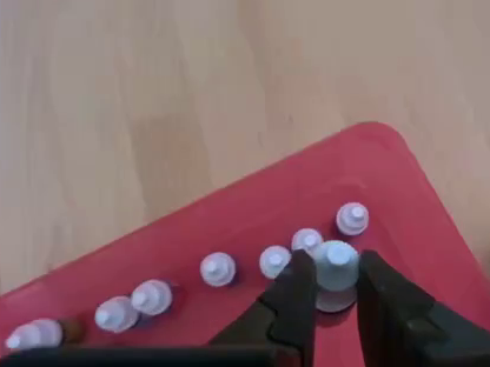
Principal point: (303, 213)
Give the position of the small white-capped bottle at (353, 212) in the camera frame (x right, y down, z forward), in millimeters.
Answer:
(28, 1, 204)
